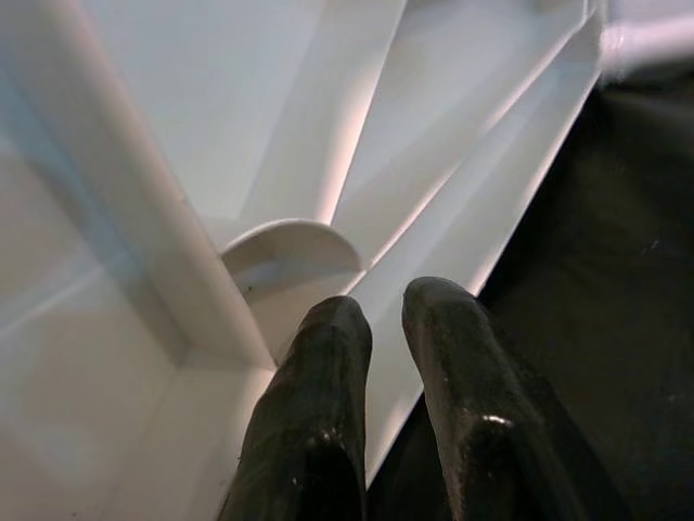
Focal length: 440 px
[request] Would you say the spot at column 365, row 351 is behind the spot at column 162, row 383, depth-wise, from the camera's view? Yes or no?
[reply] No.
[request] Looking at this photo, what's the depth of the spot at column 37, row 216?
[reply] 3.5 inches.
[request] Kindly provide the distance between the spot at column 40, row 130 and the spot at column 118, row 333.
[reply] 1.8 inches.
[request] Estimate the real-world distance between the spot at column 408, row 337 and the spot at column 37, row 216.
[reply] 3.2 inches.
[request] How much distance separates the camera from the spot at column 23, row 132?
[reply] 3.4 inches.
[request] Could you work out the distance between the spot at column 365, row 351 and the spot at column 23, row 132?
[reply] 3.1 inches.
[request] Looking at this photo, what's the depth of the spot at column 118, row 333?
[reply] 4.0 inches.
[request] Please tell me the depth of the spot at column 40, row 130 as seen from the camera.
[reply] 3.4 inches.
